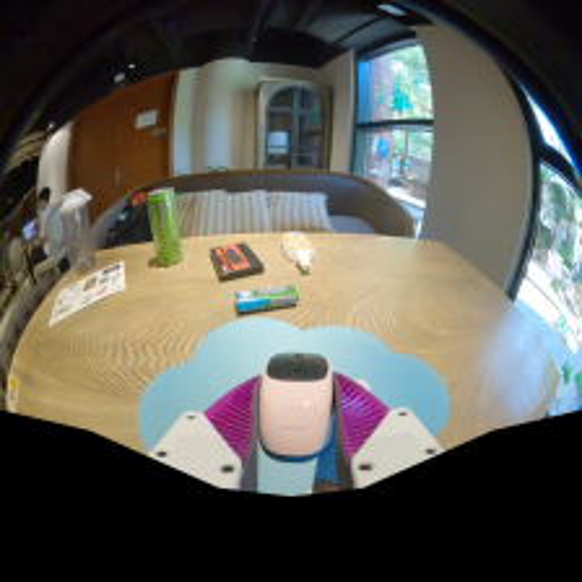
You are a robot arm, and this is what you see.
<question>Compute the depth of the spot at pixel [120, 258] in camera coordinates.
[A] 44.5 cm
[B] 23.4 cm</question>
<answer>[A]</answer>
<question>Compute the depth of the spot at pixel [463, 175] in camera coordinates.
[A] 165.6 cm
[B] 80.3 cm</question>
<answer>[B]</answer>
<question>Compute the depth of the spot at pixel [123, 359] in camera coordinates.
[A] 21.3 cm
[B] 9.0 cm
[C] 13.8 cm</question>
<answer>[A]</answer>
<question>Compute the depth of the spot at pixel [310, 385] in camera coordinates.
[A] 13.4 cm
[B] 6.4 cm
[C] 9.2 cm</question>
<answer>[A]</answer>
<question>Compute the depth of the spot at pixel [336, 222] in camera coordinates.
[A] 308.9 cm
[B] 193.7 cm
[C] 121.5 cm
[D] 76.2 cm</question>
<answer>[C]</answer>
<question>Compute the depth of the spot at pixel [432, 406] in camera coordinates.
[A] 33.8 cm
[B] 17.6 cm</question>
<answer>[B]</answer>
